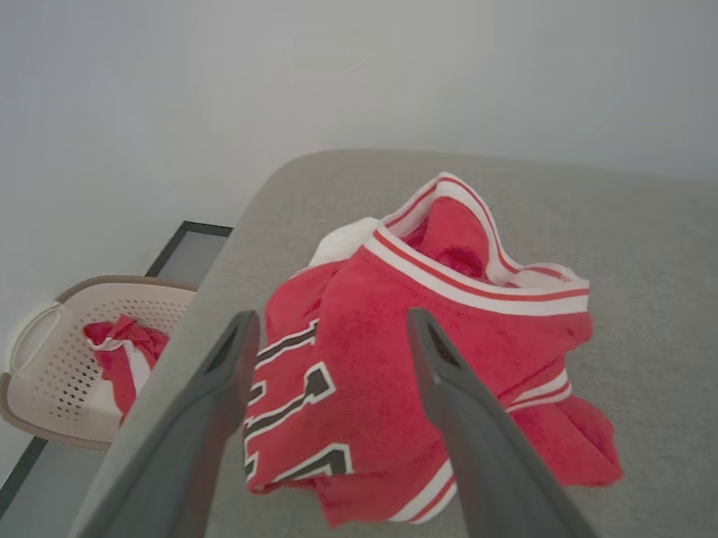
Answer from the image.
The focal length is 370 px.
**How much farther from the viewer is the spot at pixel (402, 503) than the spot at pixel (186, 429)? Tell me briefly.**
The spot at pixel (402, 503) is 9.1 cm farther back.

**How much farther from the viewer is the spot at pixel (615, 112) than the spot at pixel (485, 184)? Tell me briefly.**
The spot at pixel (615, 112) is 11.2 cm farther back.

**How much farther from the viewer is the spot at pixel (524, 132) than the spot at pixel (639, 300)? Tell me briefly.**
The spot at pixel (524, 132) is 26.1 cm farther back.

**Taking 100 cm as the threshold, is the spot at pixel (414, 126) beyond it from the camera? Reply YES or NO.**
NO

